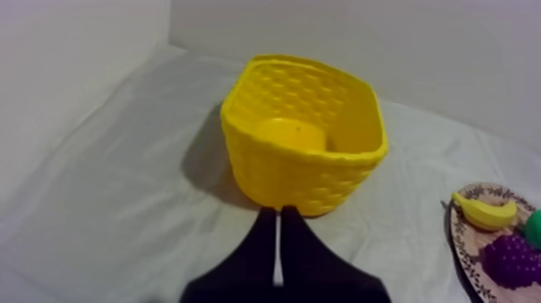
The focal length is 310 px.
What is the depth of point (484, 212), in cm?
38.1
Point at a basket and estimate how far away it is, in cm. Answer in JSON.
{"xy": [303, 122], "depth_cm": 52.8}
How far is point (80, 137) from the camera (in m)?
0.419
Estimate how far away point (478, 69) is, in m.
0.595
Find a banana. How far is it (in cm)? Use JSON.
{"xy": [491, 217], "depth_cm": 37.7}
